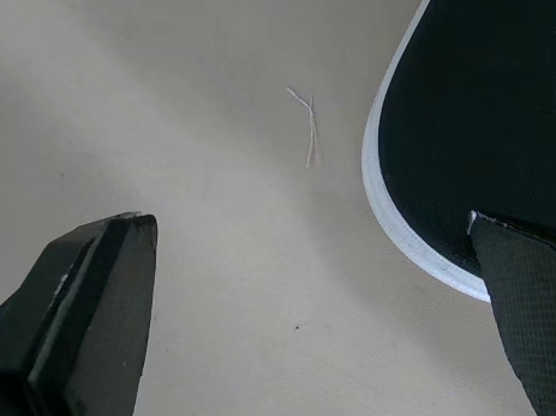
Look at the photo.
### Distance from pixel (x=347, y=210) to pixel (x=97, y=236)? Answer in mm. Answer in JSON.
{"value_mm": 69}

### depth from camera for pixel (x=150, y=90)
Answer in mm. Answer in JSON.
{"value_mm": 141}

### Which is the closer of the two, pixel (x=97, y=236) or pixel (x=255, y=224)? Answer in JSON.
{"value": "pixel (x=97, y=236)"}

